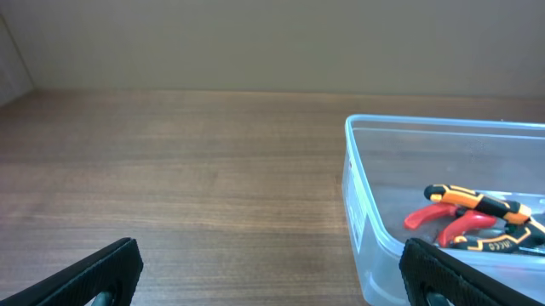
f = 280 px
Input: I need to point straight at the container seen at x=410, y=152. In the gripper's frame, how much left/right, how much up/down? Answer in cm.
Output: 16.4 cm to the right and 7.2 cm down
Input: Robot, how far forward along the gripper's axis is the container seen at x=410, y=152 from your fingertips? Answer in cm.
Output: Around 22.7 cm
